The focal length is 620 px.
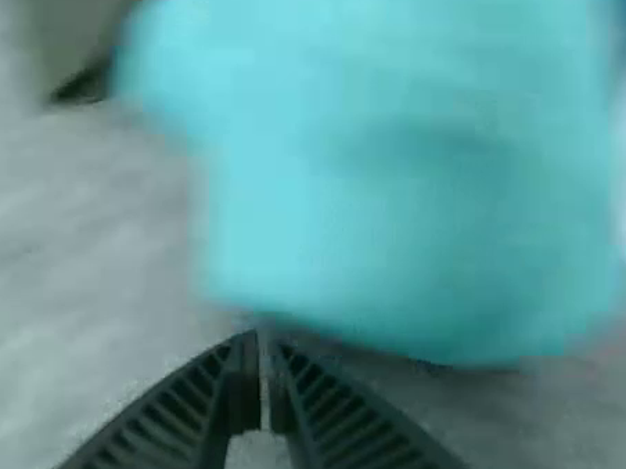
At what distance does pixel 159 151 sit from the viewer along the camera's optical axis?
0.170m

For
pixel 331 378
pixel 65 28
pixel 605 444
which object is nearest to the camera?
pixel 331 378

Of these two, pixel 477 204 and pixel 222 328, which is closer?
pixel 477 204

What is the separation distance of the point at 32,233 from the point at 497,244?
0.384 ft

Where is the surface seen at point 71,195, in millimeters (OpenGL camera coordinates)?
(-65, 10, -166)

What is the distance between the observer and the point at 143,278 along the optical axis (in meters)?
0.160

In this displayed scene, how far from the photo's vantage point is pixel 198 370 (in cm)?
11.6

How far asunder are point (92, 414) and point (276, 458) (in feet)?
0.151

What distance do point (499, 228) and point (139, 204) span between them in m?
0.093

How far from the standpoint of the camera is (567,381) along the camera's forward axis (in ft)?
0.497

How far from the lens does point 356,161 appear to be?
127 millimetres

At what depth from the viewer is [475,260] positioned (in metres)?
0.124

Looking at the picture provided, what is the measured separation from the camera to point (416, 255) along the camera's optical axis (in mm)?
125

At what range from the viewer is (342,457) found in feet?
0.309

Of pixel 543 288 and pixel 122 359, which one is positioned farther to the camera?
pixel 122 359

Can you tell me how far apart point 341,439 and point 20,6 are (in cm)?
16.0

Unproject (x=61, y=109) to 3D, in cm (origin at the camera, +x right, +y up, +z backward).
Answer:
(-7.0, 3.5, -17.4)

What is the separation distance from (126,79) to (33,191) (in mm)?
40

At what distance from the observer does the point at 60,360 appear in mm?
154

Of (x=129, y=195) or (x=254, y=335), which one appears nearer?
(x=254, y=335)

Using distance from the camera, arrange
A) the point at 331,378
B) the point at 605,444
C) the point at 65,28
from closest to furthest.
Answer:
1. the point at 331,378
2. the point at 605,444
3. the point at 65,28

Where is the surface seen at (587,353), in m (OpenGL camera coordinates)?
(0.066, -0.029, -0.153)

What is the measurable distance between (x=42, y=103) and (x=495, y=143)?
0.124 m
